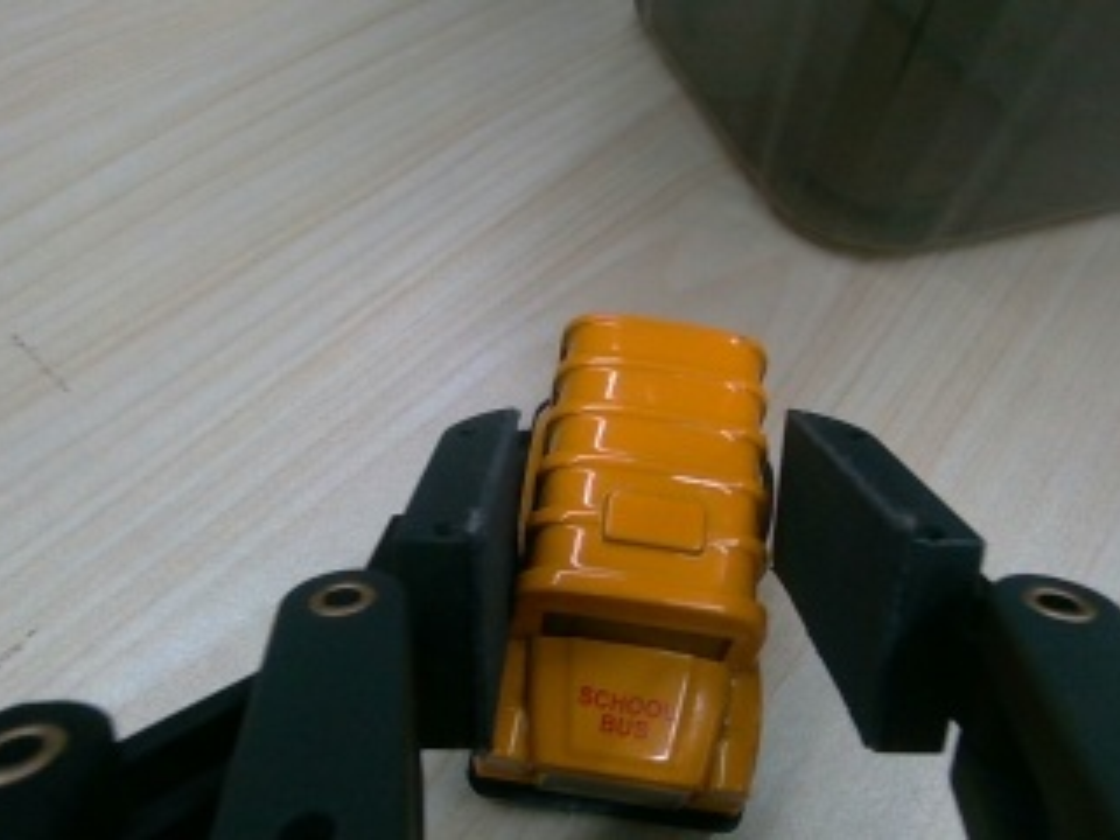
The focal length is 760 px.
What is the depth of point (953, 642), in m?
0.071
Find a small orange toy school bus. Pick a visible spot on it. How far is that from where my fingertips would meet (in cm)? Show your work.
Where the fingertips would meet: at (649, 470), depth ≈ 11.4 cm
Small orange toy school bus: at (645, 561), depth ≈ 8.5 cm
Forward = object depth − fingertip depth = 8.5 − 11.4 = -2.9 cm
Right of the fingertips ≈ -0.3 cm
Down from the fingertips ≈ 0.8 cm
Straight-line distance = √(forward² + right² + down²) = √((-2.9)² + (-0.3)² + 0.8²) = 3.0 cm
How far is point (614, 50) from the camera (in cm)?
20.6
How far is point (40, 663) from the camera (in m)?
0.112
